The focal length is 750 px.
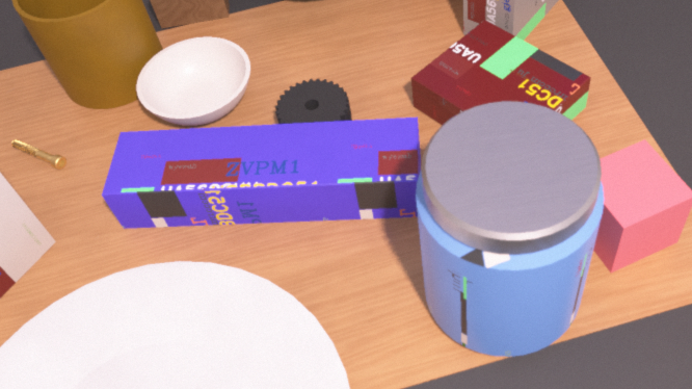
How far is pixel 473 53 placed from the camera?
491 mm

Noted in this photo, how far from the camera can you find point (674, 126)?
470 millimetres

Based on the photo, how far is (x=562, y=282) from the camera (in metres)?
0.335

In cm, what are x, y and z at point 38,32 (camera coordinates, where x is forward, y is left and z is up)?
(49.6, 19.7, 10.4)

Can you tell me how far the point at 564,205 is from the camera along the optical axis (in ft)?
1.016

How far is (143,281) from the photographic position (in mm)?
434

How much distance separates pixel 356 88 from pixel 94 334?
0.234m

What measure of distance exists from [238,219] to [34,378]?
0.141 m

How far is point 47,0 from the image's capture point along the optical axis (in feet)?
1.766

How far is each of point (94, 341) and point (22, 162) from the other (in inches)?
6.55

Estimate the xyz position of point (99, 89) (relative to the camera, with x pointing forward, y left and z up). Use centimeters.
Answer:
(53.0, 17.0, 7.2)

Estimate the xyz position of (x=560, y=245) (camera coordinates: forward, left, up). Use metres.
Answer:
(0.317, -0.092, -0.022)

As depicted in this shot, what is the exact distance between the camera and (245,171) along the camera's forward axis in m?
0.445

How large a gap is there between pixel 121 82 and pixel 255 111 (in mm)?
95

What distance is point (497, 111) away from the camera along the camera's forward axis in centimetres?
34.6

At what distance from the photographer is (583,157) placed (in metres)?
0.323
